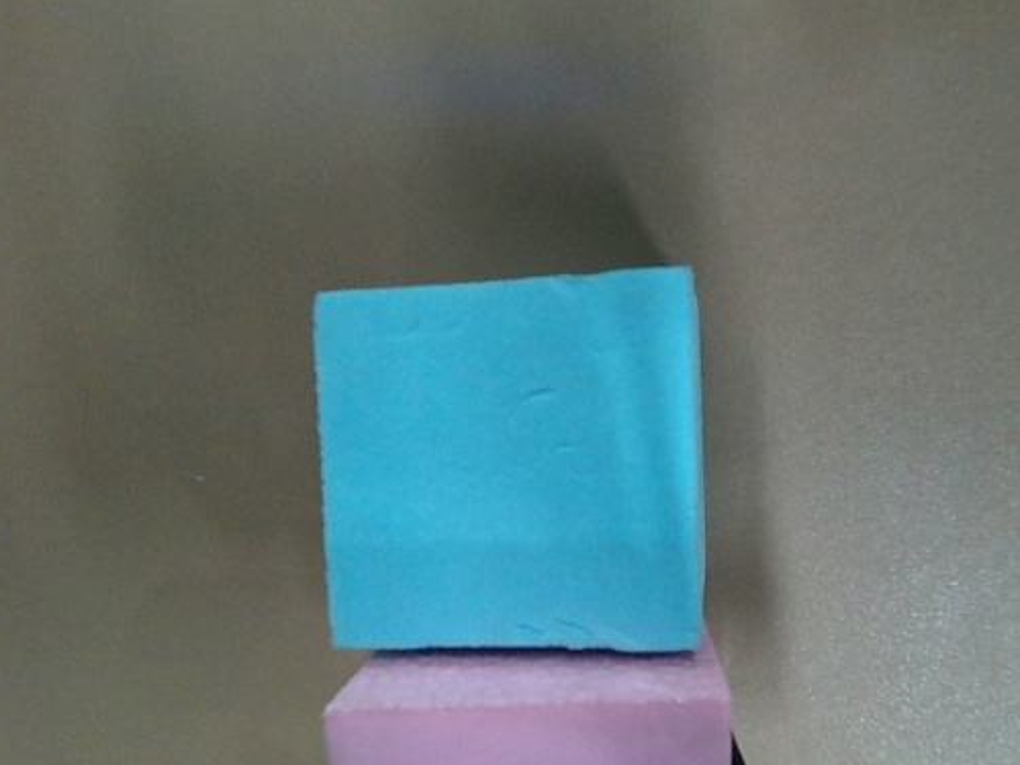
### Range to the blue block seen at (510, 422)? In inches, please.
4.8

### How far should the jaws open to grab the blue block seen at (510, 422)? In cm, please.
5.9

